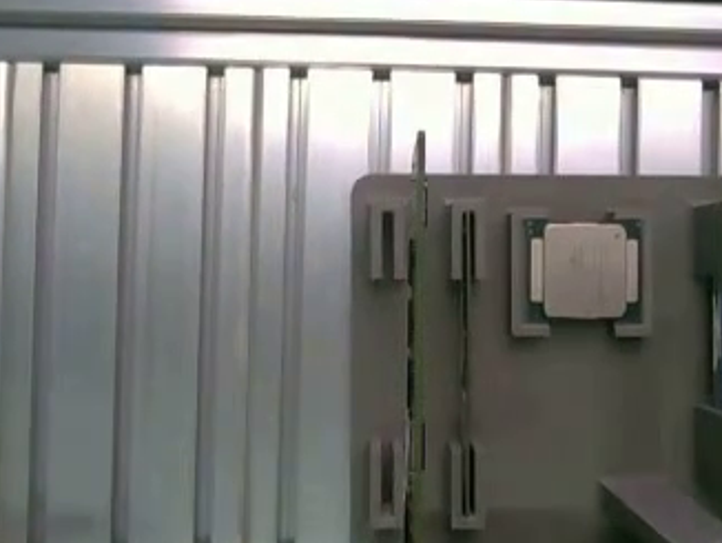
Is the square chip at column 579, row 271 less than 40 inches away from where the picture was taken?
Yes.
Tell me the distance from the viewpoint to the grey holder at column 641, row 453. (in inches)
16.0 inches.
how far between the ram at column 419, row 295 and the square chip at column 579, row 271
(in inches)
2.9 inches.
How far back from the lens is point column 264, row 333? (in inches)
16.4 inches.
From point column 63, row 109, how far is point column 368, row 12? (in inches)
6.1 inches.
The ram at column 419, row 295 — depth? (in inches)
15.7 inches.
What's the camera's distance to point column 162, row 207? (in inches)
16.5 inches.
